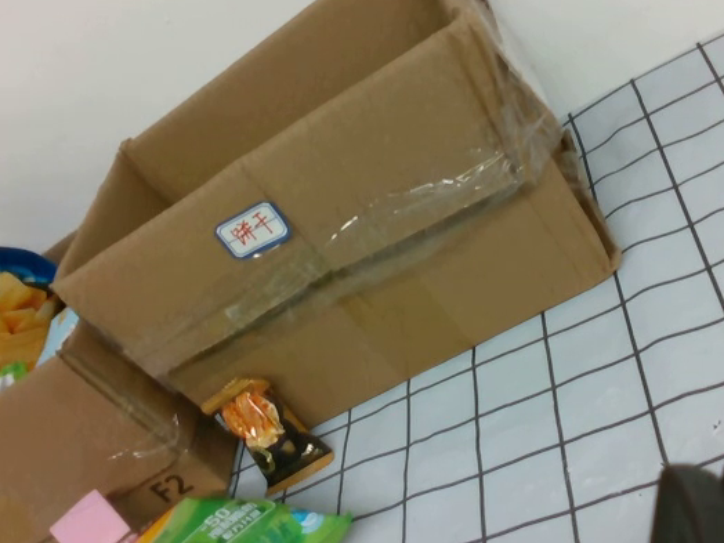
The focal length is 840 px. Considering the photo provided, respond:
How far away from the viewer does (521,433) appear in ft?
1.475

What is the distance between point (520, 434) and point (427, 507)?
0.064m

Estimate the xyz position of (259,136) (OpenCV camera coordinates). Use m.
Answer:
(-0.074, -0.098, 0.611)

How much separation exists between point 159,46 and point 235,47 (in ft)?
0.178

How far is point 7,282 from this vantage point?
25.35 inches

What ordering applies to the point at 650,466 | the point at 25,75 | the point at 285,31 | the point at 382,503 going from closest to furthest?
1. the point at 650,466
2. the point at 382,503
3. the point at 285,31
4. the point at 25,75

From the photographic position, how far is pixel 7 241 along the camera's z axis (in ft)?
2.384

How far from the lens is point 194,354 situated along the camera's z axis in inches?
19.98

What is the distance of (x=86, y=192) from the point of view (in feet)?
2.278

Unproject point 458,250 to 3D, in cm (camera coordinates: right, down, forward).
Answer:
(5.4, -1.2, 46.8)

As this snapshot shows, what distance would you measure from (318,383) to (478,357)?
10.4 centimetres

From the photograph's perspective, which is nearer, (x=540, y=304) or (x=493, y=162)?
(x=493, y=162)

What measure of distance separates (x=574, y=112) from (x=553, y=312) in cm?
20.9

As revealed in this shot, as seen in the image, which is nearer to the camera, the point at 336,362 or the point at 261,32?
the point at 336,362

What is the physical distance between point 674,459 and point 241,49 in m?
0.411

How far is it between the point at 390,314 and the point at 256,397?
10.4 cm

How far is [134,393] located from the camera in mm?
529

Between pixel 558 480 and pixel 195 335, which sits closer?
pixel 558 480

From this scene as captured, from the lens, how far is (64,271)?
50.2cm

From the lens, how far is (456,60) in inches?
15.61

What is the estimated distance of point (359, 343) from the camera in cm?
51.3

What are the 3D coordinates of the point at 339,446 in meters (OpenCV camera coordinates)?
(-0.015, 0.113, 0.535)

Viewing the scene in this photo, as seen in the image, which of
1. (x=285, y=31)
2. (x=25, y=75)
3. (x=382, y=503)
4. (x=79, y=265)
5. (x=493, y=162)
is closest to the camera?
(x=493, y=162)
